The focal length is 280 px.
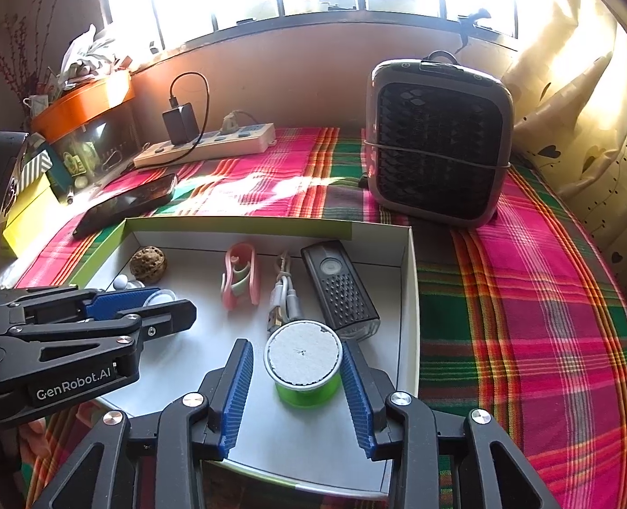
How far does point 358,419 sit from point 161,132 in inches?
26.68

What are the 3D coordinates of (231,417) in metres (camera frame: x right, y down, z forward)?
(-0.024, 0.049, 0.070)

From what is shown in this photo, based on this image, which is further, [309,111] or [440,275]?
[309,111]

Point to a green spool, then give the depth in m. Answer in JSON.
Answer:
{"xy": [302, 362], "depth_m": 0.107}

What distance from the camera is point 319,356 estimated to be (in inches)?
4.30

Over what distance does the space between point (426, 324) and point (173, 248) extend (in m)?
0.207

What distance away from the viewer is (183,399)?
0.070m

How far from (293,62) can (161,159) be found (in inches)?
11.20

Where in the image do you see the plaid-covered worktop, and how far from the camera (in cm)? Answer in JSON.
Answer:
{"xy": [519, 299], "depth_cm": 15.7}

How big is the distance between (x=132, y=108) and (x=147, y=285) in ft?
1.812

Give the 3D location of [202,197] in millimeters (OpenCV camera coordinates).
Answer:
(-122, -66, 286)

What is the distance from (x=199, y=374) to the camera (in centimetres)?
13.6

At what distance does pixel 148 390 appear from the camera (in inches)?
4.98

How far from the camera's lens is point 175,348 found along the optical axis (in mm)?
149

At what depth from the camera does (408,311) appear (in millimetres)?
137

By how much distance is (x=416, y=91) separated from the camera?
16.0 centimetres

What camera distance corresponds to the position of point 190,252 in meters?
0.214

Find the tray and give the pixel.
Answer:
[408,299]

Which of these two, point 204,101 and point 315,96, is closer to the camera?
point 315,96

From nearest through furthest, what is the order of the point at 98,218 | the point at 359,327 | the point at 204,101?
the point at 359,327
the point at 98,218
the point at 204,101
